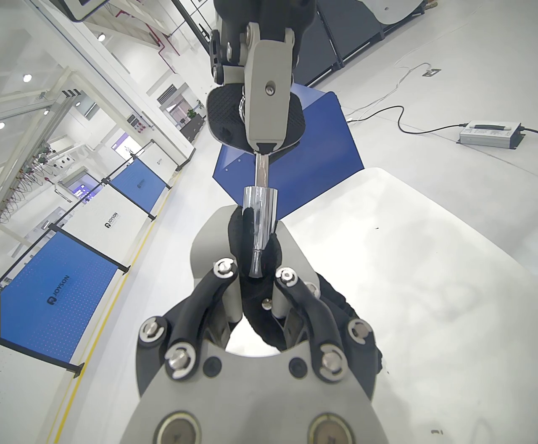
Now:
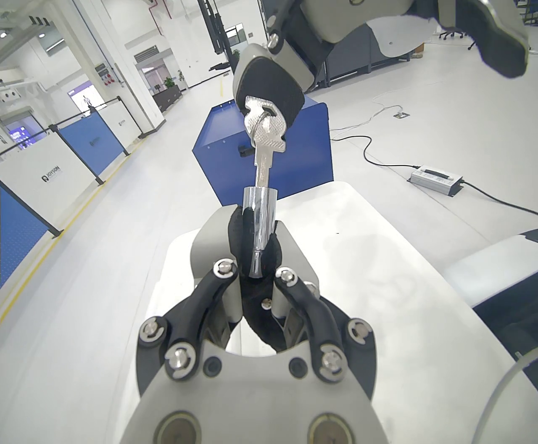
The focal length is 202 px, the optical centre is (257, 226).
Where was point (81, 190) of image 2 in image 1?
[138, 228]
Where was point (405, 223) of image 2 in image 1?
[465, 193]
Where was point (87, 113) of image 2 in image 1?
[131, 160]
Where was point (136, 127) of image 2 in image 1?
[172, 162]
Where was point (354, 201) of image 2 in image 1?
[391, 187]
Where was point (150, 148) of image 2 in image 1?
[187, 177]
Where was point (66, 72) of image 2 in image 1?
[105, 130]
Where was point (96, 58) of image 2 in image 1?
[126, 111]
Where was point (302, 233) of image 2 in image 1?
[337, 234]
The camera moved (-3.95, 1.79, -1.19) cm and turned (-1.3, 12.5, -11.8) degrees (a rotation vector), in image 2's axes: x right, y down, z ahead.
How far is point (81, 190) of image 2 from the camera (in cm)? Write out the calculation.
Match in image 1: (138, 228)
Lens distortion: too large to triangulate
Depth ≈ 326.8 cm
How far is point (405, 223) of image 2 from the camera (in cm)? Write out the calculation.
Match in image 1: (465, 193)
Lens distortion: too large to triangulate
Depth ≈ 111.7 cm
